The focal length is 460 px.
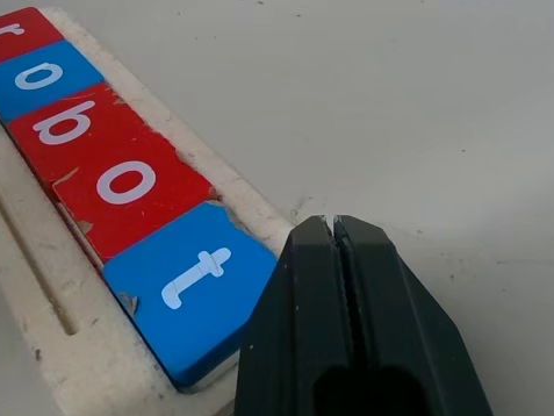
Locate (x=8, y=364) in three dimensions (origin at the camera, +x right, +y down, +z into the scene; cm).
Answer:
(-5.5, 3.2, 9.5)

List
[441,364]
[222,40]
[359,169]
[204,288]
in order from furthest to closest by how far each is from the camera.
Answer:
[222,40] → [359,169] → [204,288] → [441,364]

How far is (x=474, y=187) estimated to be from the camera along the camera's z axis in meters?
0.119

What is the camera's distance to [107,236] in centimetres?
10.7

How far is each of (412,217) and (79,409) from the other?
0.084m

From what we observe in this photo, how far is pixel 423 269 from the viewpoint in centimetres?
10.5

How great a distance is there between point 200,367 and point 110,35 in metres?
0.137

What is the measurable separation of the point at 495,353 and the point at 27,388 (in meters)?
0.093

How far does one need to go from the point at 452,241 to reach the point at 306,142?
0.161 ft

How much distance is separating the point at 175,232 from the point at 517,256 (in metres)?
0.080

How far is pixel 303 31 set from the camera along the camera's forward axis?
171 mm

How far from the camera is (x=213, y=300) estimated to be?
0.320 feet

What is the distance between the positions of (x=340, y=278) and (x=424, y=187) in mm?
56

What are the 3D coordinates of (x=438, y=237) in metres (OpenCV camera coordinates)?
(0.039, 0.007, 0.110)

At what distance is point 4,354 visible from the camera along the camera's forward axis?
0.316ft

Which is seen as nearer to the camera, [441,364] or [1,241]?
[441,364]

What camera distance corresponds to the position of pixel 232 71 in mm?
157

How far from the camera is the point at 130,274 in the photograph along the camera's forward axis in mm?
102

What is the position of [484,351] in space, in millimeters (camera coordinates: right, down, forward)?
(42, 29, 93)

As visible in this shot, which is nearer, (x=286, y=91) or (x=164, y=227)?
(x=164, y=227)

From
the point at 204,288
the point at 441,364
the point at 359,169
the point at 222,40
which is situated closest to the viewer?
the point at 441,364

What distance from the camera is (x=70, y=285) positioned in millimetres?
103
